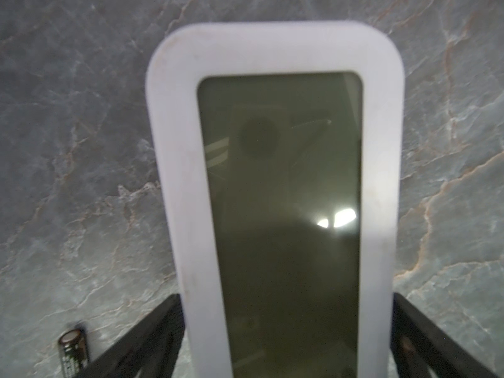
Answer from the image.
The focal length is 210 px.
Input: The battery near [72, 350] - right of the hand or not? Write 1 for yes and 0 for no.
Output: 0
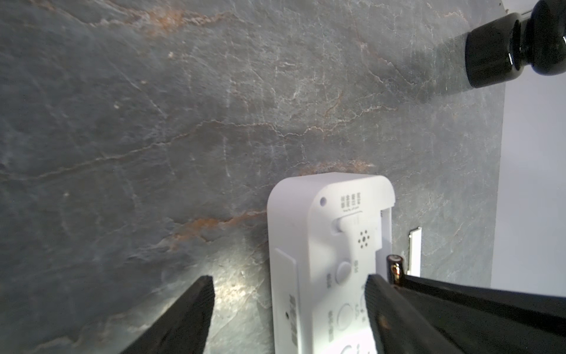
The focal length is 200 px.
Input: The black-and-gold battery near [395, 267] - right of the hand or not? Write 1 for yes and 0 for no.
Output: 1
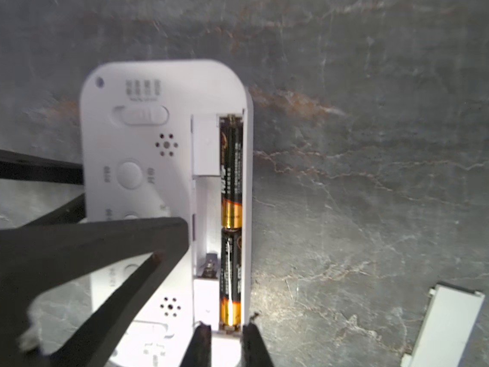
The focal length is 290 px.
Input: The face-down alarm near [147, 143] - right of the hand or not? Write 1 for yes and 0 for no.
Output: 0
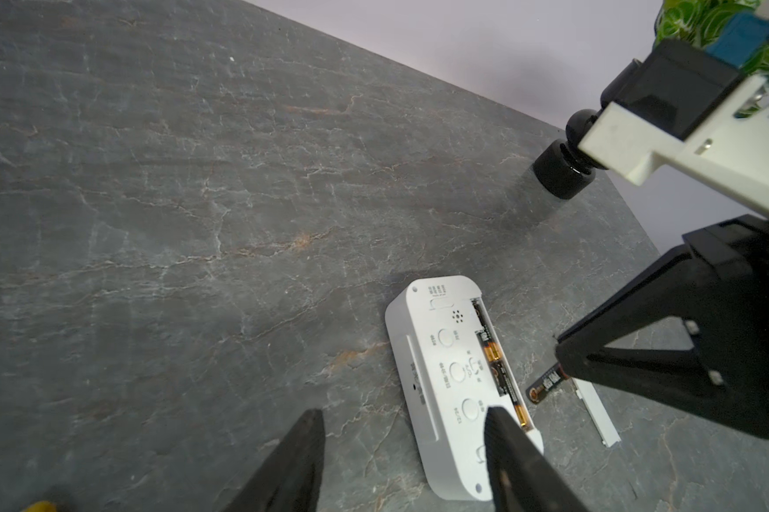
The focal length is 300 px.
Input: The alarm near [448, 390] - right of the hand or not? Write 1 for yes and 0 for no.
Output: 1
